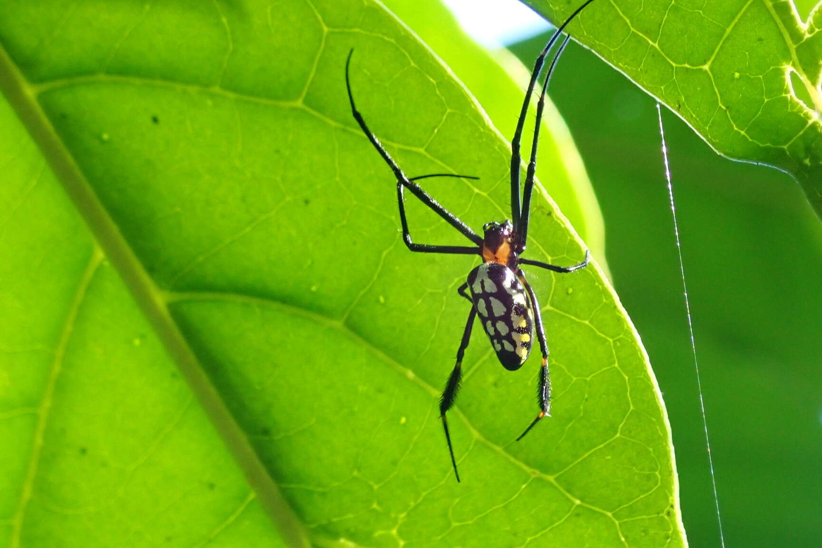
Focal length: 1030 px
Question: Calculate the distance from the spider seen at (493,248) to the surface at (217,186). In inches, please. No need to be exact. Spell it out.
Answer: Three inches.

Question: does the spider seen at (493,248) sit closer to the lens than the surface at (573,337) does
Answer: No.

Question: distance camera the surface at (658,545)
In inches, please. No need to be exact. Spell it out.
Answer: Seven inches.

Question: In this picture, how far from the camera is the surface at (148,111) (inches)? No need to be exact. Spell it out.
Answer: Six inches.

